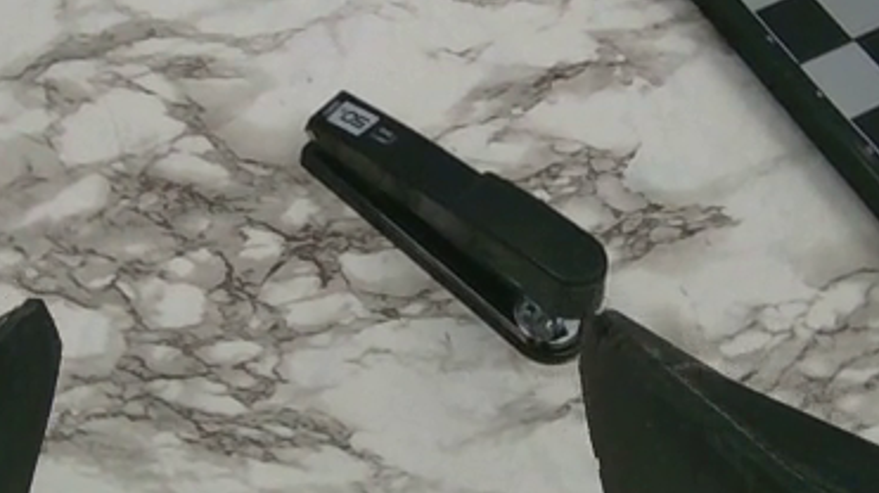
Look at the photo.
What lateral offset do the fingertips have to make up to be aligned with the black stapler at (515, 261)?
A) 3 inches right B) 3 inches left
A)
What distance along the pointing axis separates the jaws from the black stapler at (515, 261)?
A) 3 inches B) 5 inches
B)
